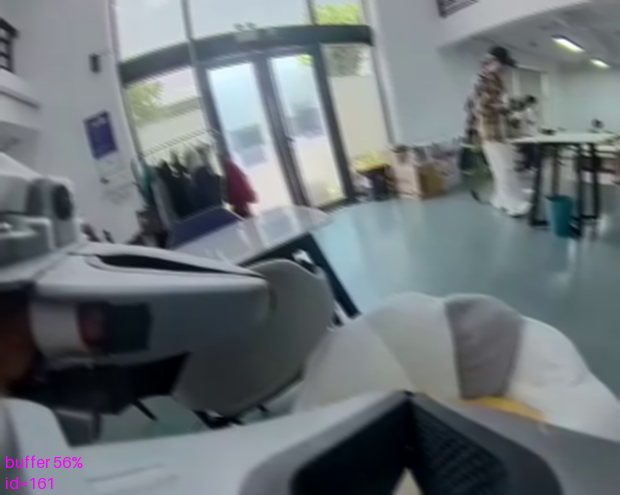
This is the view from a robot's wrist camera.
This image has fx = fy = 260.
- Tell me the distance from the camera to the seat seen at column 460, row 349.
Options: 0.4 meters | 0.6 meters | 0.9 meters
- 0.6 meters
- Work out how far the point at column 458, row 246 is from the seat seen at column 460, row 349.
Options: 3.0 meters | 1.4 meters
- 1.4 meters
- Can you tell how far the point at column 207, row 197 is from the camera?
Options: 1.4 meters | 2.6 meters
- 2.6 meters
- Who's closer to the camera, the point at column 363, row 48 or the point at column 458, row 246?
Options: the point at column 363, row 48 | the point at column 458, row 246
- the point at column 458, row 246
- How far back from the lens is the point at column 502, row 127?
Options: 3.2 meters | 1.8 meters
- 1.8 meters
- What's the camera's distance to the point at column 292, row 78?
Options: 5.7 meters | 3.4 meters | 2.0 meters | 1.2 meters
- 3.4 meters
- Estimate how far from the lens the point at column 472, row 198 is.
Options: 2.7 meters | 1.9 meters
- 2.7 meters
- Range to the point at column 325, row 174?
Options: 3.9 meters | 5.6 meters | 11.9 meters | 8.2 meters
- 3.9 meters
